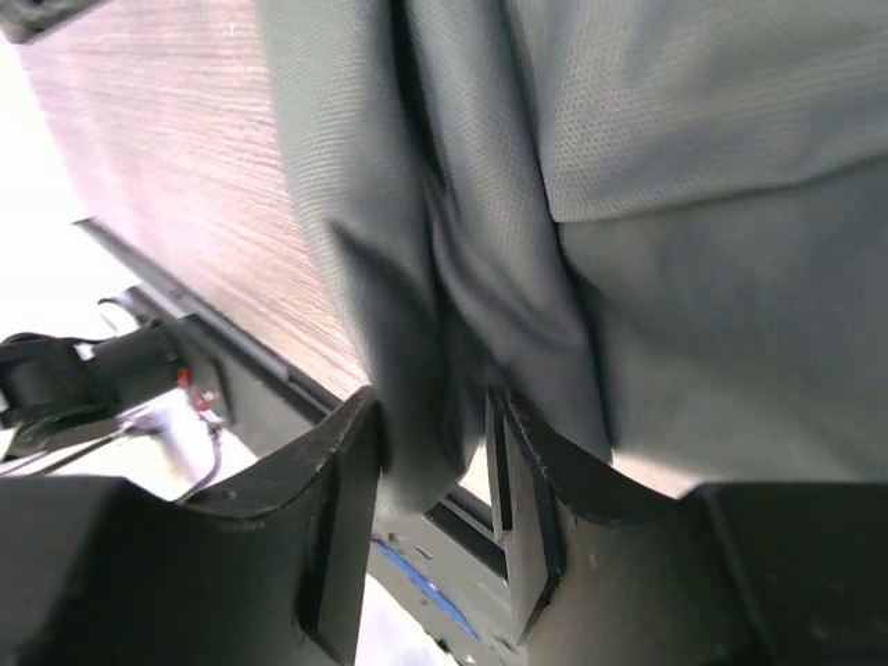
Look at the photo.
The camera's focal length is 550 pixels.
1. If I wanted my jaws lined up with the shirt at pixel (666, 167), how far would I slide sideways?
right by 1.9 inches
2. Along the line the hand is pointing, how far ahead of the fingertips does the shirt at pixel (666, 167) lie?
0.6 inches
